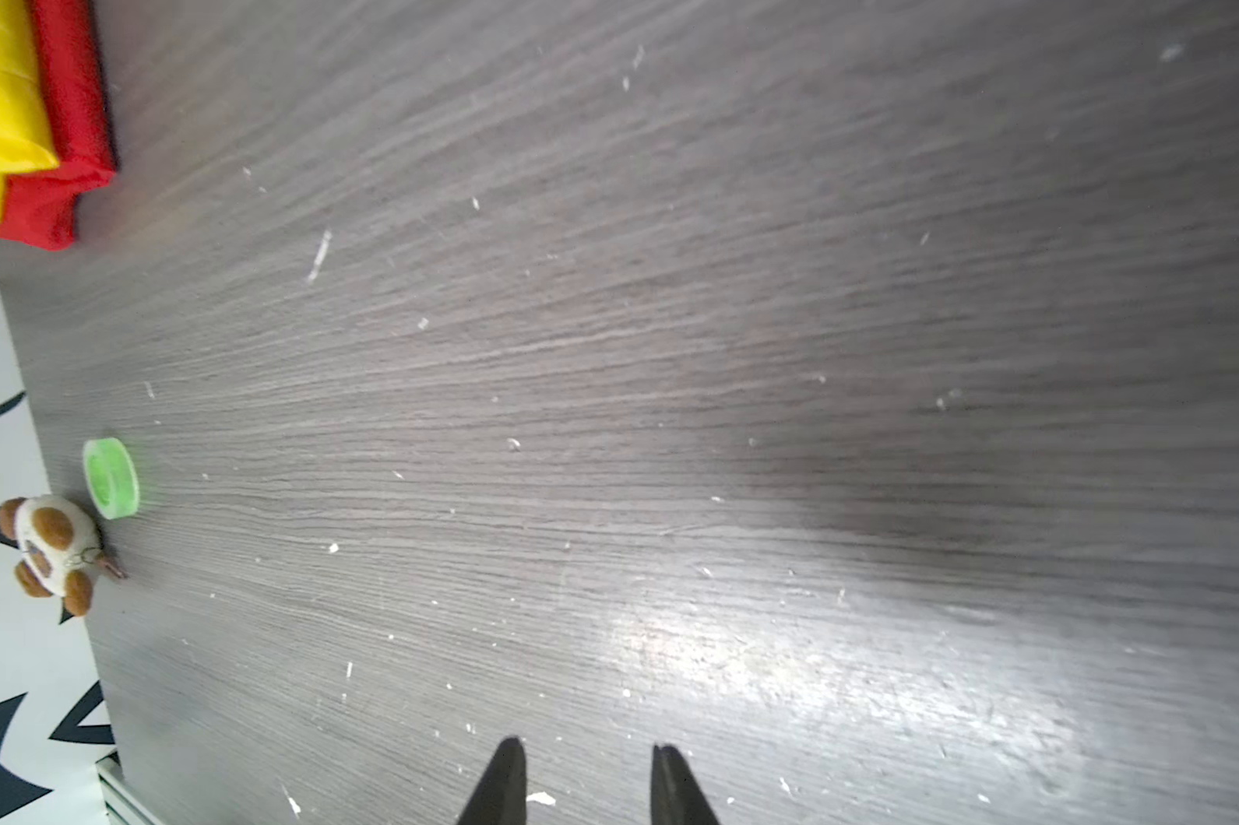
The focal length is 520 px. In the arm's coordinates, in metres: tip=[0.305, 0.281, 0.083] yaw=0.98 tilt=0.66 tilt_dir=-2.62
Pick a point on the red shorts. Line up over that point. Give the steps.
Red shorts: at (72, 121)
Where the gripper would land: (714, 625)
Offset right in the image ≈ -0.327 m
Offset up in the image ≈ 0.178 m
Image right, in the arm's axes = (cos(yaw), sin(yaw)) = (cos(0.98), sin(0.98)) = (0.557, 0.830)
Image up, in the arm's axes = (-sin(yaw), cos(yaw)) = (-0.830, 0.557)
Move = offset right · image right + offset up · image up = -0.327 · (0.557, 0.830) + 0.178 · (-0.830, 0.557) = (-0.330, -0.172) m
New position = tip + move = (0.305, 0.281) + (-0.330, -0.172) = (-0.025, 0.109) m
Distance to move = √((-0.330)² + (-0.172)²) = 0.372 m
Lined up before moving (within 0.02 m)? 0.372 ≥ 0.02, so no
